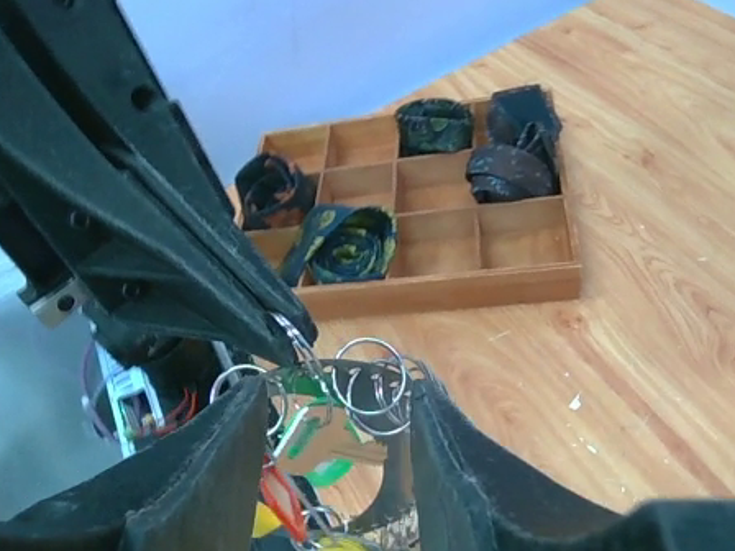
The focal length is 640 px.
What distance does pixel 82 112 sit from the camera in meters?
0.175

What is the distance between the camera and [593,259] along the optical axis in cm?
61.7

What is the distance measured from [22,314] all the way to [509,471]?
2.625ft

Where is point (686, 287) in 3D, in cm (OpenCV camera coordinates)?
(28.8, 1.1, 57.4)

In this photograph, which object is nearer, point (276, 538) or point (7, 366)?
point (276, 538)

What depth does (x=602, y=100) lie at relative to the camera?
760 millimetres

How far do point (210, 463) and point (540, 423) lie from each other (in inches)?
18.62

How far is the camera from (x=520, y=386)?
1.804 feet

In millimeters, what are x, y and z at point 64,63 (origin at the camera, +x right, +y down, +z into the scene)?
(-79, -55, 168)

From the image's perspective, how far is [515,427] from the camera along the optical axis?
527 mm

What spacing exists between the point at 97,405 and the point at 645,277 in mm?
552

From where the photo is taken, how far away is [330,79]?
86.2 cm

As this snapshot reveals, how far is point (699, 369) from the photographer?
1.710ft

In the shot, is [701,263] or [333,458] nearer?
[333,458]

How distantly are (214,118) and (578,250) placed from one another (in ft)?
1.615

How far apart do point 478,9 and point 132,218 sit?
837 millimetres

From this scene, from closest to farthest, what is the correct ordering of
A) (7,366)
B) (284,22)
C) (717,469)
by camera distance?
(717,469) → (7,366) → (284,22)

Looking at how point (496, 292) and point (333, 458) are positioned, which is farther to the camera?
point (496, 292)

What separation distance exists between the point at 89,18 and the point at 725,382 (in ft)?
1.704

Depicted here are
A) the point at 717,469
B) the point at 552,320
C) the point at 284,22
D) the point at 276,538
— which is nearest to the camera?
the point at 717,469

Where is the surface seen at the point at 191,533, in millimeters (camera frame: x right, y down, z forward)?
(-23, 33, 80)

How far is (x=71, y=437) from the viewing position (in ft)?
2.052

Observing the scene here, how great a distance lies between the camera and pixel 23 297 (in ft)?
0.692
